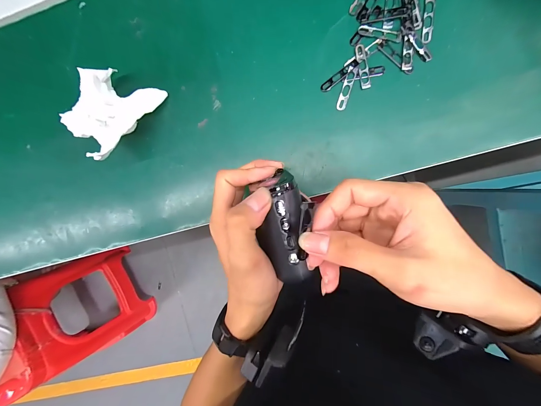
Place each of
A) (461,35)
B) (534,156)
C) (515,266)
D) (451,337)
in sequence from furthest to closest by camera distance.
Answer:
(534,156) → (515,266) → (461,35) → (451,337)

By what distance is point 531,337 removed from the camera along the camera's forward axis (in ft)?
0.53

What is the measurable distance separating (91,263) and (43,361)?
12.33 inches

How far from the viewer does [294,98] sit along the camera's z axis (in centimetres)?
26.4

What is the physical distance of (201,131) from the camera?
0.911 feet

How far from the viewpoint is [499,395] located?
175 millimetres

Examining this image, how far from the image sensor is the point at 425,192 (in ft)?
0.49

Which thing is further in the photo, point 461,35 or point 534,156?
point 534,156

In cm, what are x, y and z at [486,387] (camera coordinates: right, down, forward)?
(16.2, 13.8, 18.1)

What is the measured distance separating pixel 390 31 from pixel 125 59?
295mm

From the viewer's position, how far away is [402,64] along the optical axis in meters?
0.25

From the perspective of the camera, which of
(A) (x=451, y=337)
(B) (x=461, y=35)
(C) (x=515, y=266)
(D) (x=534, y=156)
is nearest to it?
(A) (x=451, y=337)

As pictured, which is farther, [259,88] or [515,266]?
[515,266]

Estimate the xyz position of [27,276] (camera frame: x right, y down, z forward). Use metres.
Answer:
(-0.769, 0.231, 0.766)

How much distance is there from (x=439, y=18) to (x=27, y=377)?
1.09 m

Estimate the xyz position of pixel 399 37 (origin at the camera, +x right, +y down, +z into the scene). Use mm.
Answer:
(131, -167, 244)

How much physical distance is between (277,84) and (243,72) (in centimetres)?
4.1

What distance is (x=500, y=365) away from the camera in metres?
0.18

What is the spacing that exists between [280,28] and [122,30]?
0.19 m

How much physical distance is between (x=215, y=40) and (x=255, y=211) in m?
0.22

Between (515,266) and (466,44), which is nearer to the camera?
(466,44)

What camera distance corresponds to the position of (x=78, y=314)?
3.551 feet

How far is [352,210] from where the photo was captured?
0.18 m
